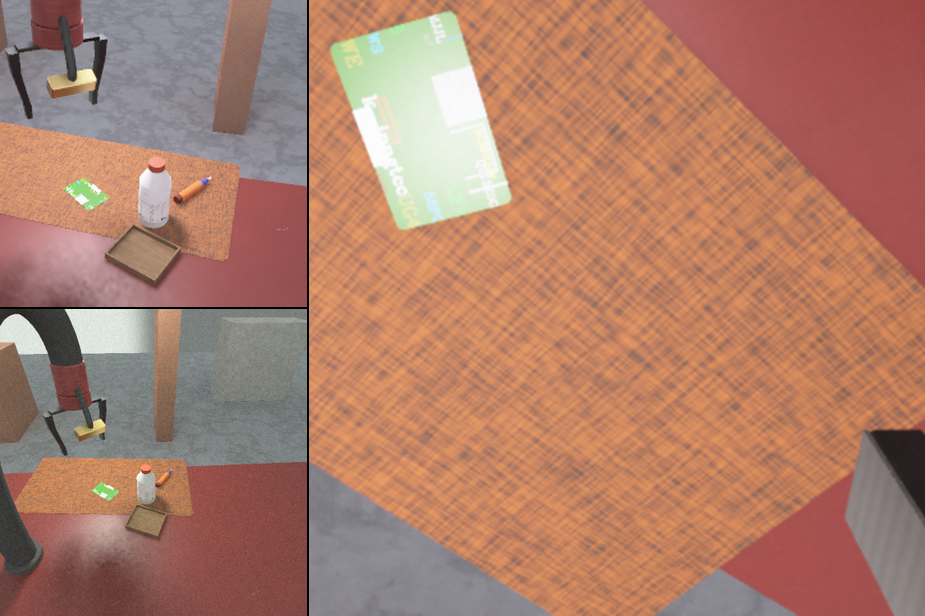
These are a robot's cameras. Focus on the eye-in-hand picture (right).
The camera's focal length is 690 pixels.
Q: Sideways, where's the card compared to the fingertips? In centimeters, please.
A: 4.4 centimetres left
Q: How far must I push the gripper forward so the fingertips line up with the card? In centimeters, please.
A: About 21.4 centimetres
